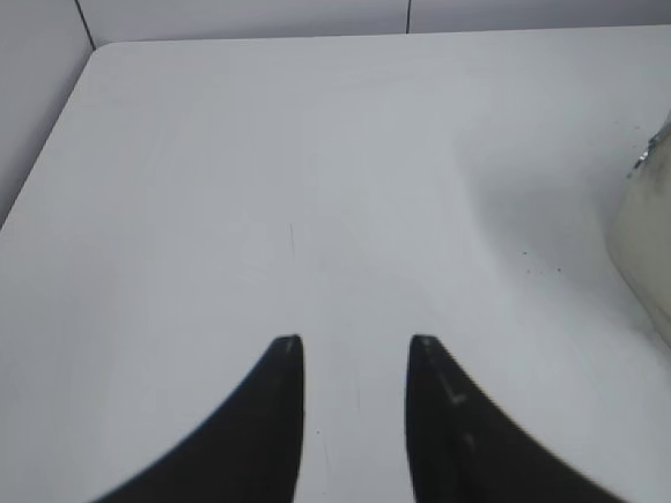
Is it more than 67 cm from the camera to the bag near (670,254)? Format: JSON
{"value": false}

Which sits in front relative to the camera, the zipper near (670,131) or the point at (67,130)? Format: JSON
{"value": "zipper near (670,131)"}

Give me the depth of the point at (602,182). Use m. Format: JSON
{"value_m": 0.510}

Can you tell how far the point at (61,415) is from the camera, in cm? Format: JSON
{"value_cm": 38.1}

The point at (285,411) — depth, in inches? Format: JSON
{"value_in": 3.7}

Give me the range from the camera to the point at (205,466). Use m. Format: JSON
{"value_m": 0.073}

